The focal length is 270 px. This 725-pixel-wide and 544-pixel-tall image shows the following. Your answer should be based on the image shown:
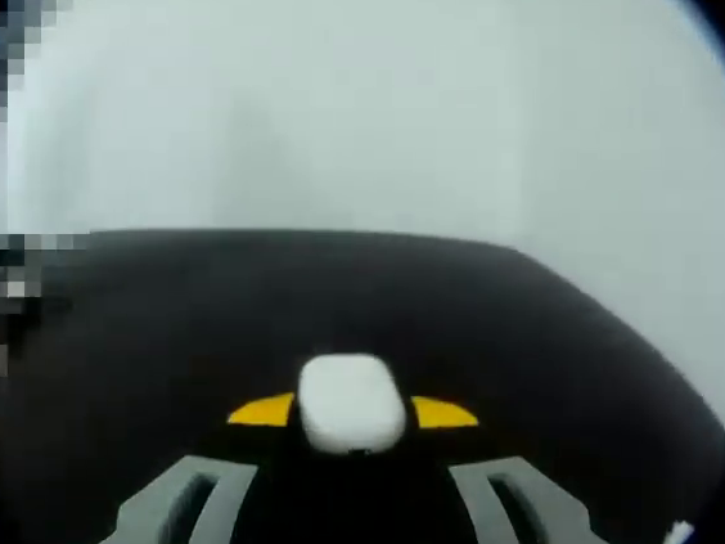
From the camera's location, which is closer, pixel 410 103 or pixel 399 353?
pixel 399 353

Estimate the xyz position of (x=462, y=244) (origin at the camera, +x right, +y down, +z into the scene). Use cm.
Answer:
(17.0, -4.6, 44.1)

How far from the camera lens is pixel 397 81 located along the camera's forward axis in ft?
1.281

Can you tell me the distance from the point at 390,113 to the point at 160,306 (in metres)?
0.442

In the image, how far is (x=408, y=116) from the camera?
41.4 centimetres

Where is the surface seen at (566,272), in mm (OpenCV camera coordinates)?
(296, 0, 313)

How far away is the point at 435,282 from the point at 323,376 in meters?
0.189

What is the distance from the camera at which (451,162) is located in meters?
0.437

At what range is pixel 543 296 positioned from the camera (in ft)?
0.810

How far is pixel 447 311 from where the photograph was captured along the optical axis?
0.209 metres

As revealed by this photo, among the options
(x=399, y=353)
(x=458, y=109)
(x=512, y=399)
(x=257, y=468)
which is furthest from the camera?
(x=458, y=109)

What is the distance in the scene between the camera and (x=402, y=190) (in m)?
0.464

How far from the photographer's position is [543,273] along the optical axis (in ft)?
1.061

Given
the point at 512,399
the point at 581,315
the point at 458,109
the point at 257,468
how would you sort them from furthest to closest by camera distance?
the point at 458,109, the point at 581,315, the point at 512,399, the point at 257,468

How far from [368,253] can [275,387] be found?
0.254 m

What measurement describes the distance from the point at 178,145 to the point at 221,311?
0.496 meters

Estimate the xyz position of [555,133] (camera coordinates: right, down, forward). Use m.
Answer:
(0.301, -0.215, 0.301)

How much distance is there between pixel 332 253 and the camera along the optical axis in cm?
34.8

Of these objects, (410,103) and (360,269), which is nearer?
(360,269)

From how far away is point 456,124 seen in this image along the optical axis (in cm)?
40.9

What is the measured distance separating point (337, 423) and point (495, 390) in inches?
3.49

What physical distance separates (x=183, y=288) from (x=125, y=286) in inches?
3.24

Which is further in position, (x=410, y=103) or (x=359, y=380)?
(x=410, y=103)
